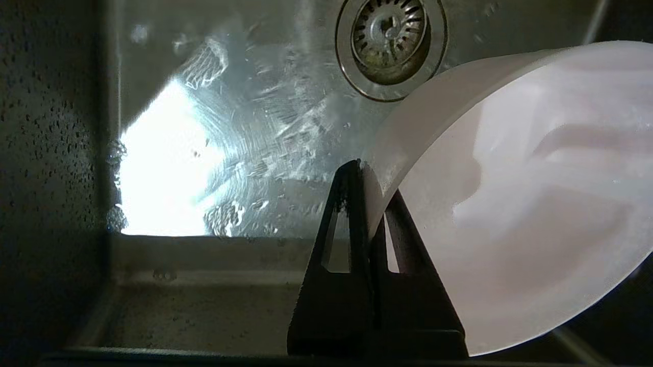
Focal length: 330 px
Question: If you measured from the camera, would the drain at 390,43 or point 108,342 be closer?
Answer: Point 108,342.

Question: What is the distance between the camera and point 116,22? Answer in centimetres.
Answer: Approx. 25.3 cm.

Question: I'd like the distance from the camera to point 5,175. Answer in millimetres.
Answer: Approx. 162 mm.

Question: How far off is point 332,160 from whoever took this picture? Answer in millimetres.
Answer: Approx. 351 mm.

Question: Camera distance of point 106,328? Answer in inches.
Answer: Approx. 11.2 in.

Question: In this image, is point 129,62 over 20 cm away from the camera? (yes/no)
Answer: Yes.

